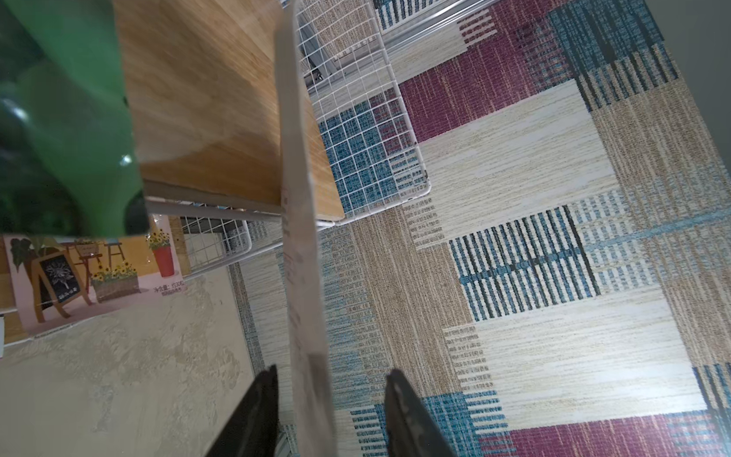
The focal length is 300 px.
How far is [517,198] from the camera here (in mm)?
602

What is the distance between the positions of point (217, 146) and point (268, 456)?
8.5 cm

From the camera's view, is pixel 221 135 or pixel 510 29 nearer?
pixel 221 135

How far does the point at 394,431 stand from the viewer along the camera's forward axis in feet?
0.29

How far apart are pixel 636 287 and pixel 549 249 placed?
0.456 ft

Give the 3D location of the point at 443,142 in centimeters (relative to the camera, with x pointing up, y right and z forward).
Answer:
(16.9, 15.6, 62.9)

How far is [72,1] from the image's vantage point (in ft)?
0.18

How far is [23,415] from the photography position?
0.973 feet

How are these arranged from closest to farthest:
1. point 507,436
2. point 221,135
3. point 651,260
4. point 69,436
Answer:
point 221,135 < point 69,436 < point 651,260 < point 507,436

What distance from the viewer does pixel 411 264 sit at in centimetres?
65.1

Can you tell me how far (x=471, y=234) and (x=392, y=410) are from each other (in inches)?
22.49

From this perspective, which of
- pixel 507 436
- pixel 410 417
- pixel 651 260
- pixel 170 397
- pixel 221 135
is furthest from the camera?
pixel 507 436

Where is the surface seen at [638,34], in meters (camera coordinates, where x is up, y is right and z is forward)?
(0.312, 0.463, 0.552)

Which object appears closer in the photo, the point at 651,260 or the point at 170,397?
the point at 170,397

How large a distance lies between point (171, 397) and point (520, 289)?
65.0 cm

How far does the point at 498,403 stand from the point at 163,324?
2.115 ft

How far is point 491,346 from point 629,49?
0.55 meters

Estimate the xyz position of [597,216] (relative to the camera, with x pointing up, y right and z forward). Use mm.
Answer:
(21, 407, 576)

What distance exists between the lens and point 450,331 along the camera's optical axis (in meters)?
0.64

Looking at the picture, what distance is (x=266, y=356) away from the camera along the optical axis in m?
0.74

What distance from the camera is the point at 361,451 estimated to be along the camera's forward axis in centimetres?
69.2

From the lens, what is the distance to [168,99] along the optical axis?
0.08m

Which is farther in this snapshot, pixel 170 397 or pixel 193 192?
pixel 170 397
